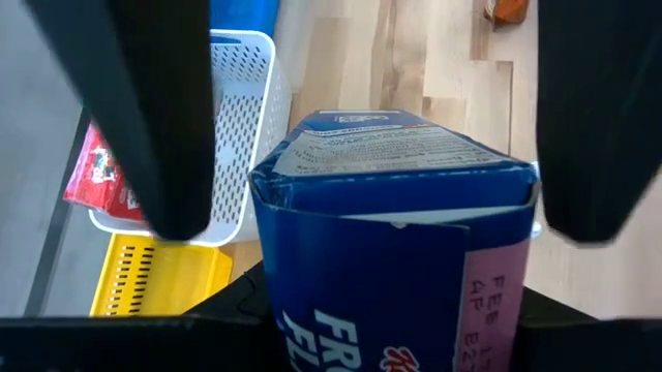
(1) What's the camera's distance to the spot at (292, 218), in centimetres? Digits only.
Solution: 4.6
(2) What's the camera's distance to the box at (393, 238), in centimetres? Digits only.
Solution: 4.5
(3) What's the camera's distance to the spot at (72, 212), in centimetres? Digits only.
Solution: 141.2
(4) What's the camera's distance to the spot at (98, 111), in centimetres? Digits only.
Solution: 4.6
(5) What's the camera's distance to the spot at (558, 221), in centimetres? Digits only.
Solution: 5.4
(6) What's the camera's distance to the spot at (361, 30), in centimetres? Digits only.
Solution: 37.8
